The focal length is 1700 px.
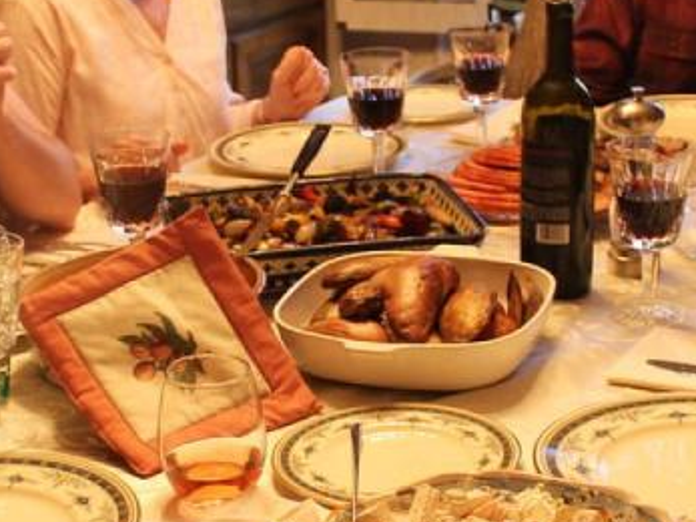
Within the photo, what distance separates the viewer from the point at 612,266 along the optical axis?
1.96 meters

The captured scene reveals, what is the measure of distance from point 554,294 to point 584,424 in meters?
0.30

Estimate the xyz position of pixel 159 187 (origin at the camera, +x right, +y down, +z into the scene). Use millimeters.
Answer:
(-204, -79, 1839)

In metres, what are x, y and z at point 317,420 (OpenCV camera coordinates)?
(-0.03, 0.14, 1.51)

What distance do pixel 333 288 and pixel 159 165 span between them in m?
0.25

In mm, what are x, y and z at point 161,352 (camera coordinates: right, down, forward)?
(-171, 84, 1553)

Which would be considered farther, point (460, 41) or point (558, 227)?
point (460, 41)

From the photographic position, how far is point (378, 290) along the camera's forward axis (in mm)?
1674

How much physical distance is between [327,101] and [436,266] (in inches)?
50.0

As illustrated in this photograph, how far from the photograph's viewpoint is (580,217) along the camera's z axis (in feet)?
5.96

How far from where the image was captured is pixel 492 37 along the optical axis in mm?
2318

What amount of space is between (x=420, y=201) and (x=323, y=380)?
18.2 inches

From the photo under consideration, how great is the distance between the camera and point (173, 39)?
286 cm

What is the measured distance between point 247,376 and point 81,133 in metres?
1.46

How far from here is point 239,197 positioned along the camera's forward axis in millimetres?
2045

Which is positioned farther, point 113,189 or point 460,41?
point 460,41

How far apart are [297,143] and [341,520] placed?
140 centimetres

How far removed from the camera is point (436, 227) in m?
1.97

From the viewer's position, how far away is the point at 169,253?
62.4 inches

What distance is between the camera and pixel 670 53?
3005mm
